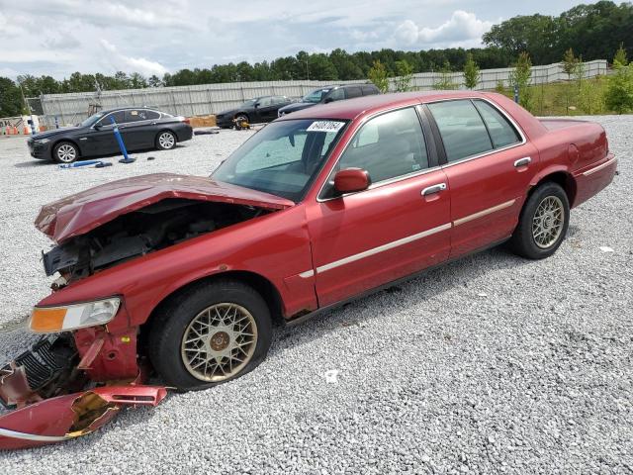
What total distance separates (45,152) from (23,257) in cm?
856

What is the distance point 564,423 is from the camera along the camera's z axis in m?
2.33

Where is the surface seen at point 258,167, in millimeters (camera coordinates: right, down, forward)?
(-470, -566, 3684)

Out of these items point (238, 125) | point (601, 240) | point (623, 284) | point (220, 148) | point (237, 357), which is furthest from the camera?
point (238, 125)

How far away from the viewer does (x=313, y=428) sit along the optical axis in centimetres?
246

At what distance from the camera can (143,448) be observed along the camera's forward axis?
7.93 feet

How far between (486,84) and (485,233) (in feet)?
179

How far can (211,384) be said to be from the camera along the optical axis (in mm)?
2842

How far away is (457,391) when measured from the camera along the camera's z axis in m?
2.64

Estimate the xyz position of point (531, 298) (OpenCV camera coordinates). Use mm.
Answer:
(1722, 487, 3631)

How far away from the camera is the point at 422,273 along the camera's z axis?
362cm

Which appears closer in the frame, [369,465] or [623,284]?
[369,465]

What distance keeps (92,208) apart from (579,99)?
30.5m

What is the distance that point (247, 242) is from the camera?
9.10 feet

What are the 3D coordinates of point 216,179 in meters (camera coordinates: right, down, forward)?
(-0.83, -0.48, 3.74)

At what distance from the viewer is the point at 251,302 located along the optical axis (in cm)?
285

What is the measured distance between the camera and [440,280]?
409cm

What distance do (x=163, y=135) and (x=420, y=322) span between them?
511 inches

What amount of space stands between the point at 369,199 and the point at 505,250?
6.82 feet

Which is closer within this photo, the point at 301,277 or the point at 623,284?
the point at 301,277

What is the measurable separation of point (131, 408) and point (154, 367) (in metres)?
0.31

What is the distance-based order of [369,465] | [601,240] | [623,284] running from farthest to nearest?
[601,240] → [623,284] → [369,465]

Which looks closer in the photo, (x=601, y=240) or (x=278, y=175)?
(x=278, y=175)
